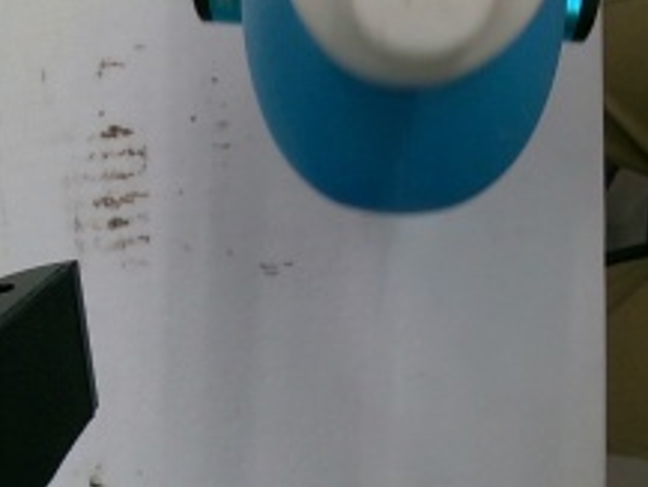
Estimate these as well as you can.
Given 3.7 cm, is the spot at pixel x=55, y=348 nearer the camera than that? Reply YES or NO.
NO
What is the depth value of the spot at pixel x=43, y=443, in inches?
3.4 in
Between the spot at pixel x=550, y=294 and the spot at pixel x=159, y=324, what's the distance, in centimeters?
19.4 cm
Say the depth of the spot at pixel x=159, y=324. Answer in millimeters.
328 mm
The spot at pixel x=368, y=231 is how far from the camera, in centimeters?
31.8 cm
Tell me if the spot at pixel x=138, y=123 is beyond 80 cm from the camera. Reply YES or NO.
NO
